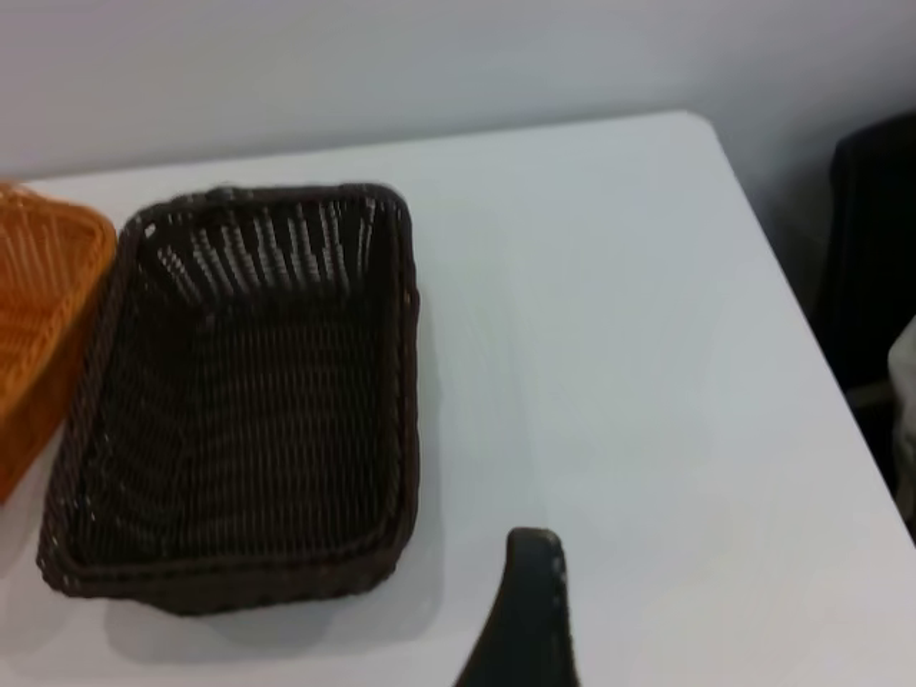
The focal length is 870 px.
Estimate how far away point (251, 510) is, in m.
0.551
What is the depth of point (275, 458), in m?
0.575
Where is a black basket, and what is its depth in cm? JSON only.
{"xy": [242, 400], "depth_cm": 60.7}
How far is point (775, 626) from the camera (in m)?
0.487
